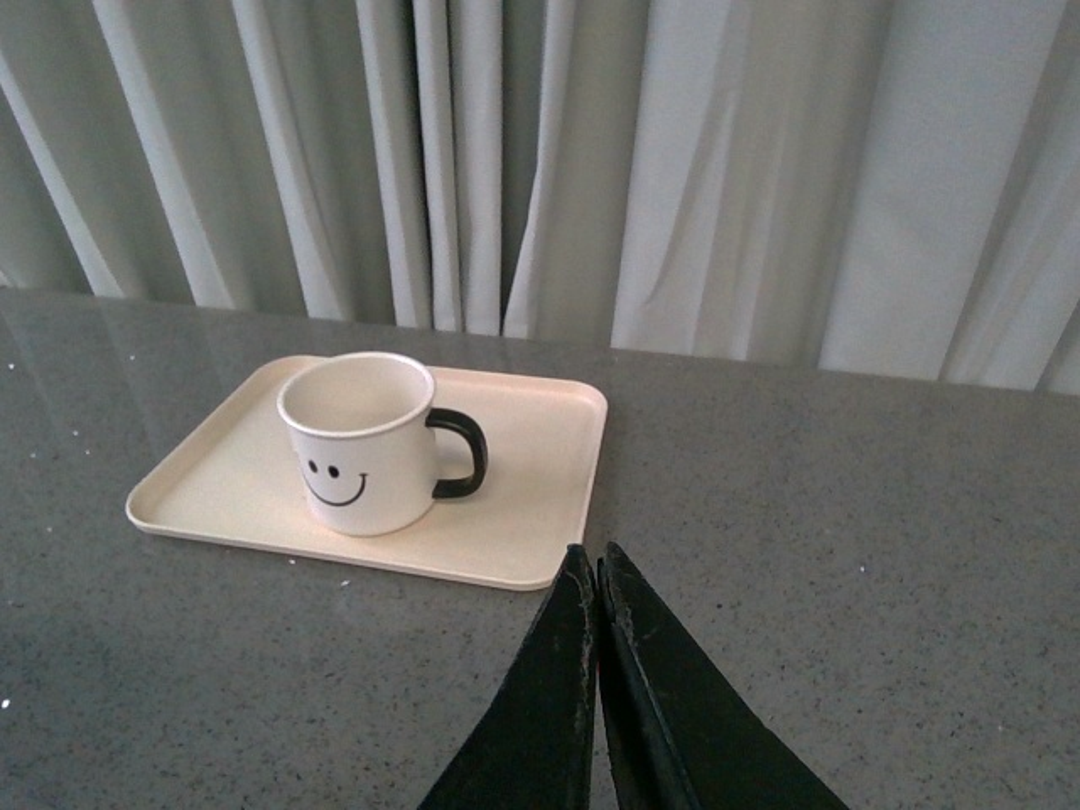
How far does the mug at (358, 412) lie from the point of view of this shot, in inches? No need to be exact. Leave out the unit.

17

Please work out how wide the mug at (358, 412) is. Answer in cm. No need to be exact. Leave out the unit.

10

